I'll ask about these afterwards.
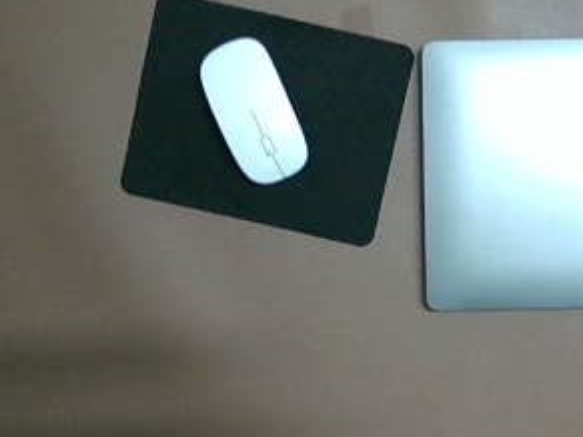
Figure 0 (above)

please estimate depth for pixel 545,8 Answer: 59.4cm
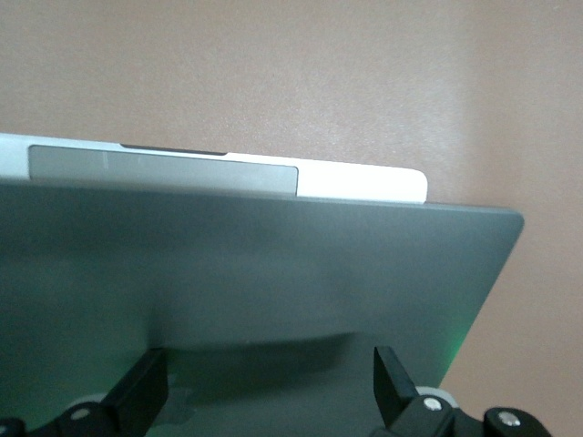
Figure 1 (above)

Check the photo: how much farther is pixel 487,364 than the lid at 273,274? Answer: 9.9cm
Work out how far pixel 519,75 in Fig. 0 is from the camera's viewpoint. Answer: 59.1cm
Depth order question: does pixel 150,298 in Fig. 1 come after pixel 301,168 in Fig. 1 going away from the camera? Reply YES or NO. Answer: NO
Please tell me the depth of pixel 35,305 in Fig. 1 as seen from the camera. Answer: 13.9cm
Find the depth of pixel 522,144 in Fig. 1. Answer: 24.3cm
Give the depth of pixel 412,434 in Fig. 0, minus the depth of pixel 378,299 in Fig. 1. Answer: 43.5cm
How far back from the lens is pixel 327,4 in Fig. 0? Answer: 61.6cm
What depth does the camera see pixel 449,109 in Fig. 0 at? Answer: 60.0cm
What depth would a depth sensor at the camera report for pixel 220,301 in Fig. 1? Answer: 16.0cm
